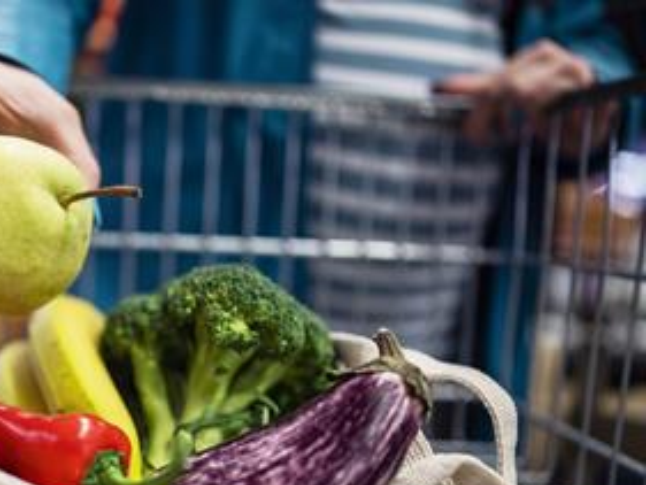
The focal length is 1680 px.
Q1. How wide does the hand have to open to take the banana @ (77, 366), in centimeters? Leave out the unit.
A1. 3.5

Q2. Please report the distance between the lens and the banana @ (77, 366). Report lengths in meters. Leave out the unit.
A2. 0.870

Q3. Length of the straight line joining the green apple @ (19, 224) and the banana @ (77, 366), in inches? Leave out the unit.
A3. 4.3

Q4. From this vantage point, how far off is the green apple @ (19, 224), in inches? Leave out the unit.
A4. 31.1

